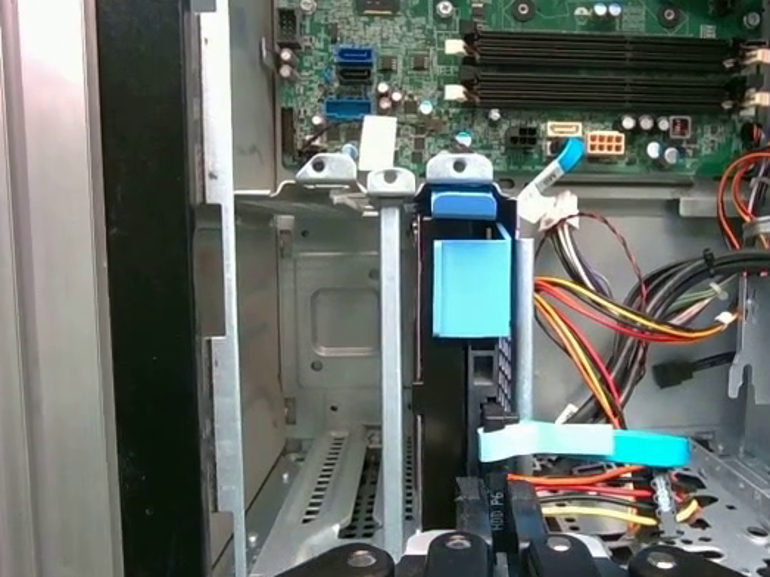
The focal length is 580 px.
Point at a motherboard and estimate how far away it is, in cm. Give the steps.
Position in the image: (507, 37)
Endpoints: (278, 49), (756, 49)
Size in the image = 756 - 278 = 478 px
Real size: about 23.2 cm
Distance = focal length * real size / size in the image = 580 * 23.2 / 478 = 28.2 cm
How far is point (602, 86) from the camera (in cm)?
28.9
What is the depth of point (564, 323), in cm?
24.5
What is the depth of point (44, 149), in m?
0.294
